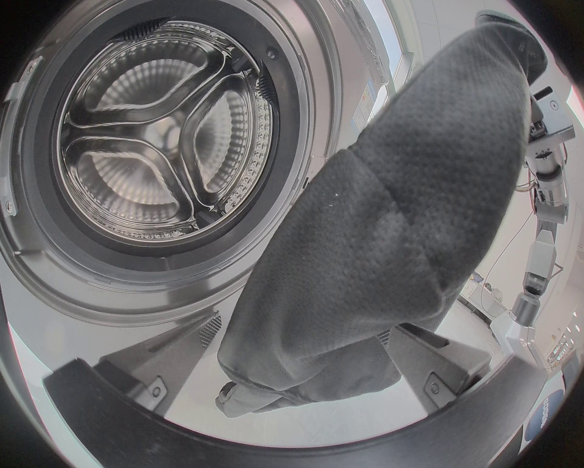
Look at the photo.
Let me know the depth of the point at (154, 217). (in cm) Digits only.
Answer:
33.2
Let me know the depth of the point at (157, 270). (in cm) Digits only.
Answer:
15.4
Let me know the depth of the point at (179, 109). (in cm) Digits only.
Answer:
24.9
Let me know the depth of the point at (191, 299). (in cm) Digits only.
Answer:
20.2
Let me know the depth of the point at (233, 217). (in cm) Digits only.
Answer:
26.8
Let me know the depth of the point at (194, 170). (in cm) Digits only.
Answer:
36.7
